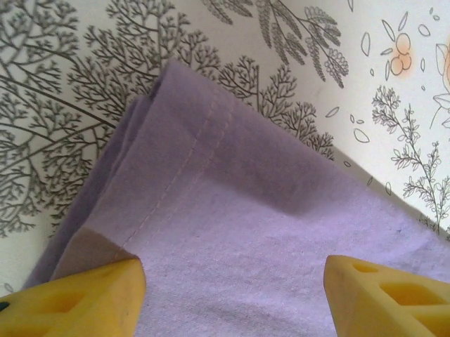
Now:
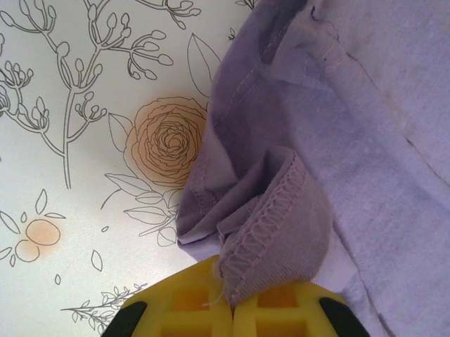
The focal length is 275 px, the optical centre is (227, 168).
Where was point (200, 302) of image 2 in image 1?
on the gripper
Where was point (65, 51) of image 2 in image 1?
out of view
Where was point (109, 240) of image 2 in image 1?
out of view
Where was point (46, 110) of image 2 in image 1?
out of view
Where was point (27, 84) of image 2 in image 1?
out of view
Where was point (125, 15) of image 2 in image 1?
out of view
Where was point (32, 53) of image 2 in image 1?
out of view
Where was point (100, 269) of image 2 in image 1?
out of view
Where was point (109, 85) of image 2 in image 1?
out of view
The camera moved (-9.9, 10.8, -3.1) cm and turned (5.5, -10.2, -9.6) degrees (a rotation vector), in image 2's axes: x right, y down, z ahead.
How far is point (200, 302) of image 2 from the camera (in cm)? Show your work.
Same point in image 1: it moves with the camera, so can't triangulate
Estimated depth: about 7.2 cm
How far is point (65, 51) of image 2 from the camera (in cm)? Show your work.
Same point in image 1: out of view, so can't triangulate
Estimated depth: about 10.3 cm
